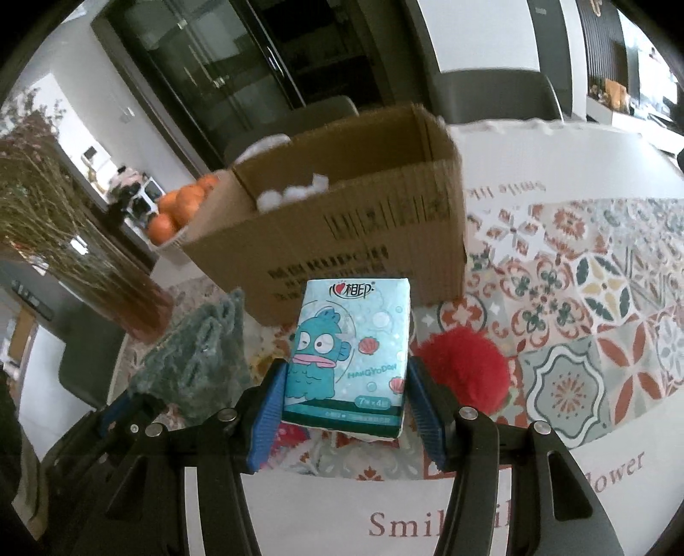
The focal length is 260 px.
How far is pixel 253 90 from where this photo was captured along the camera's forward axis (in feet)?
3.46

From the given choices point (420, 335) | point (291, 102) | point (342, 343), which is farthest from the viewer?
point (291, 102)

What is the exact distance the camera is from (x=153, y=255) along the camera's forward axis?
1.62 metres

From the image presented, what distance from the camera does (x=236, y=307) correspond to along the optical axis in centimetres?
14.0

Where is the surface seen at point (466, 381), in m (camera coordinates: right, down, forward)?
(0.078, 0.056, 0.151)

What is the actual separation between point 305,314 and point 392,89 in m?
1.59

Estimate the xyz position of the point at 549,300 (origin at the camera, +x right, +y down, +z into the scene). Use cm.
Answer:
(20.4, 0.6, 20.8)

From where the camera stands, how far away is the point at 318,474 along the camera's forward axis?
0.20 meters

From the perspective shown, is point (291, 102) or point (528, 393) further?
point (291, 102)

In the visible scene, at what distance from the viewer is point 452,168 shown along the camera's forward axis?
0.13 meters

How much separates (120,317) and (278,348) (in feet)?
1.07

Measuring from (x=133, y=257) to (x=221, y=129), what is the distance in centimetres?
117.9

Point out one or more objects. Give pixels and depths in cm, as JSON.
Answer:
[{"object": "red fluffy pompom", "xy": [466, 368], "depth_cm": 15.3}, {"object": "teal cartoon-printed tissue pack", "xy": [346, 359], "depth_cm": 10.6}, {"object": "brown corrugated cardboard box", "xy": [342, 231], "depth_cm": 17.7}]

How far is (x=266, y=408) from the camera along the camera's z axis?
0.272ft

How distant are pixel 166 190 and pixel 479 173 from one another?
6.296 ft

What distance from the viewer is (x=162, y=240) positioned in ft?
1.42

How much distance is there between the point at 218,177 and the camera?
55.2 cm
